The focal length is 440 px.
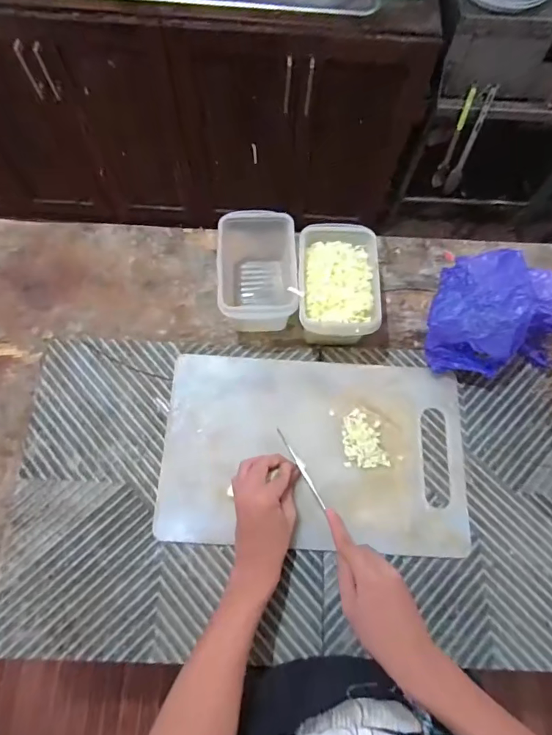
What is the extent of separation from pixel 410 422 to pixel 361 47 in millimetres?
925

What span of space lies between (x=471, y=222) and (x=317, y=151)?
33.65 inches

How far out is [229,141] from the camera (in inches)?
53.50

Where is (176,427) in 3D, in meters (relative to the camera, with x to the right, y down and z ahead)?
(-0.136, 0.082, 0.597)

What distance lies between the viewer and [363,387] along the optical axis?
611 millimetres

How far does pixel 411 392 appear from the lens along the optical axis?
614 mm

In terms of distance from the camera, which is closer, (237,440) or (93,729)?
(237,440)

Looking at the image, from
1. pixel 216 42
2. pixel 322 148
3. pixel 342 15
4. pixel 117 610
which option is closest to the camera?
pixel 117 610

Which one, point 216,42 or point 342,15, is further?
point 216,42

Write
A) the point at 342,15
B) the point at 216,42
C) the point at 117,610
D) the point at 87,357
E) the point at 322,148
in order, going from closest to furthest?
the point at 117,610 < the point at 87,357 < the point at 342,15 < the point at 216,42 < the point at 322,148

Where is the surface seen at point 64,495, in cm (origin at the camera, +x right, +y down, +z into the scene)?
(-27.6, 16.7, 56.9)

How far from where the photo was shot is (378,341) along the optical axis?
2.144 feet

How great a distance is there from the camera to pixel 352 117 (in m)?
1.178

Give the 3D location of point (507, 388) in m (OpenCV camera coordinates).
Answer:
(0.325, 0.029, 0.616)

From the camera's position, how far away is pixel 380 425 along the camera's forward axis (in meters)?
0.599

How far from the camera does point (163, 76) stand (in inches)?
48.74

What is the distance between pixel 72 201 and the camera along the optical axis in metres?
1.529

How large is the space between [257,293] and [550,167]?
1322 millimetres

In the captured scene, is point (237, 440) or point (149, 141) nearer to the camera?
point (237, 440)

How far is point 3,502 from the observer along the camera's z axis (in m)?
0.575

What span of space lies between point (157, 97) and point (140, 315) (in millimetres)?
948

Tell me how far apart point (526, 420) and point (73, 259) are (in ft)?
2.378

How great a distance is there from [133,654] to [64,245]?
1.942ft
